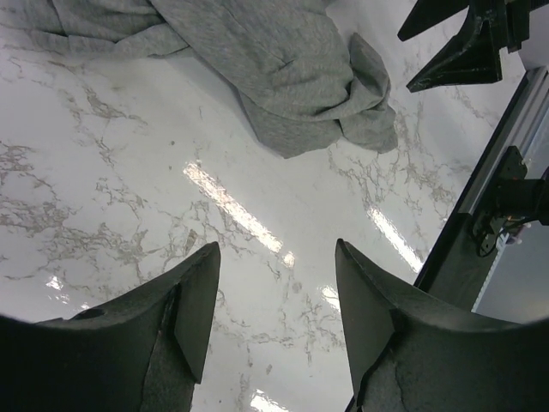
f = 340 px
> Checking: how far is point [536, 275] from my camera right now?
66.6 centimeters
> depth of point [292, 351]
38.1 centimeters
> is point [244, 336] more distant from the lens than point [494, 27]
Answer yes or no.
yes
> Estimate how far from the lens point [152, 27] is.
26.4 centimeters
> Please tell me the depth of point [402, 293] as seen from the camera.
8.8 centimeters
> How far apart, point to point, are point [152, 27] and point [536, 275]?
78.7 centimeters
